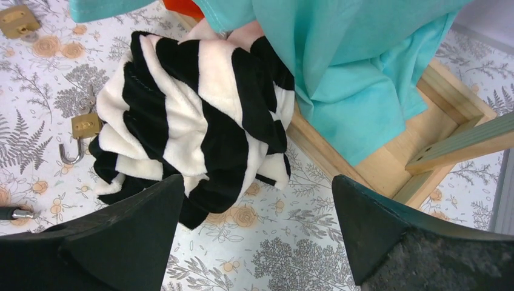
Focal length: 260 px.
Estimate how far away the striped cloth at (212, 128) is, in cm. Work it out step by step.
Real size ≈ 23.3 cm
Edge pixels: (97, 109), (287, 141)
Apparent size = √((287 − 97)² + (141 − 109)²) = 193 px
Depth = focal length × real size ÷ apparent size = 260 × 23.3 ÷ 193 = 31.4 cm
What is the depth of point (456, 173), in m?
0.402
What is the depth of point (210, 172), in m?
0.315
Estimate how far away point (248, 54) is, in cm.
27.7
